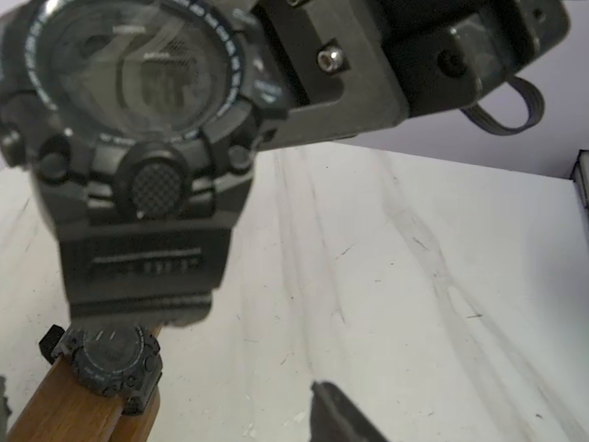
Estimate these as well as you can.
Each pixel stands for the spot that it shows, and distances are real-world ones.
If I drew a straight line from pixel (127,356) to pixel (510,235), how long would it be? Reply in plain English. The estimated distance from pixel (510,235) to pixel (127,356) is 0.414 m.
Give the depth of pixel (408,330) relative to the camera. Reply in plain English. Pixel (408,330) is at a depth of 0.421 m.
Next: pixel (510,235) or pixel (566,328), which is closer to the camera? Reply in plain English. Looking at pixel (510,235) and pixel (566,328), the camera sits closer to pixel (566,328).
